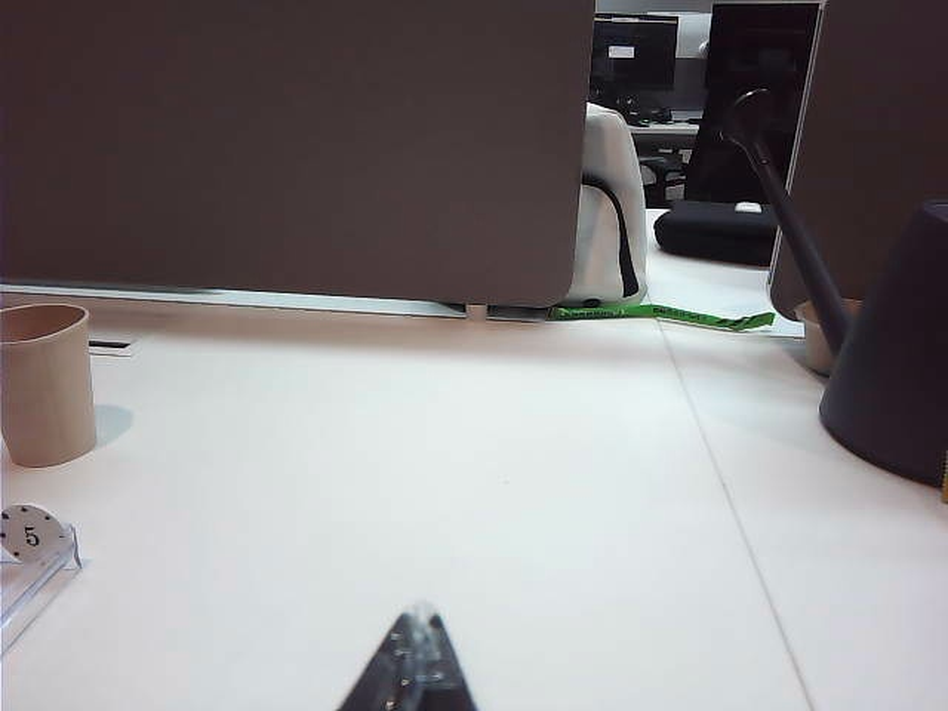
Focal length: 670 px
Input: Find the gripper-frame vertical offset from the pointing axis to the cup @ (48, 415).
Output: Down 180 millimeters
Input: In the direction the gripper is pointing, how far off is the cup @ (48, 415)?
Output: Roughly 282 millimeters
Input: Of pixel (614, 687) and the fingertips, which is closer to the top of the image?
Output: The fingertips
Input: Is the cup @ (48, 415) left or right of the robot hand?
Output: Left
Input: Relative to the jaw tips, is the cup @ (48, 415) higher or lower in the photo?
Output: Higher
